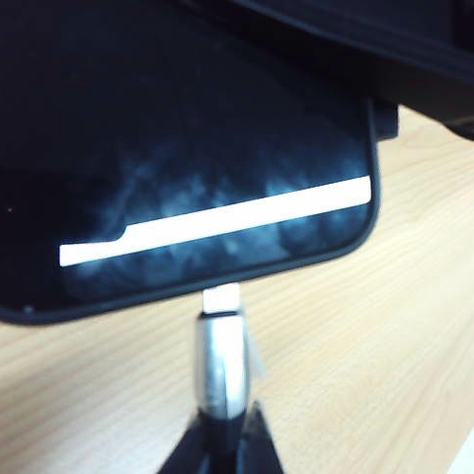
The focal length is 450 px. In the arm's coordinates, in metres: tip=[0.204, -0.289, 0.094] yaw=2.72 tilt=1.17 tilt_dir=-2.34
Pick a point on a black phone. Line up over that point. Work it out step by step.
Black phone: pixel (143, 157)
Where the gripper would land: (102, 443)
Offset right in the image ≈ -0.037 m, after correcting for the viewing angle (in raw pixels, the point is right of the landing spot)
Offset up in the image ≈ 0.035 m
Image right, in the arm's axes = (cos(yaw), sin(yaw)) = (cos(2.72), sin(2.72)) = (-0.912, 0.409)
Image up, in the arm's axes = (-sin(yaw), cos(yaw)) = (-0.409, -0.912)
Move = offset right · image right + offset up · image up = -0.037 · (-0.912, 0.409) + 0.035 · (-0.409, -0.912) = (0.019, -0.047) m
New position = tip + move = (0.204, -0.289) + (0.019, -0.047) = (0.223, -0.336) m
Distance to move = √(0.019² + (-0.047)²) = 0.051 m
Lined up already (within 0.02 m)? 0.051 ≥ 0.02, so no
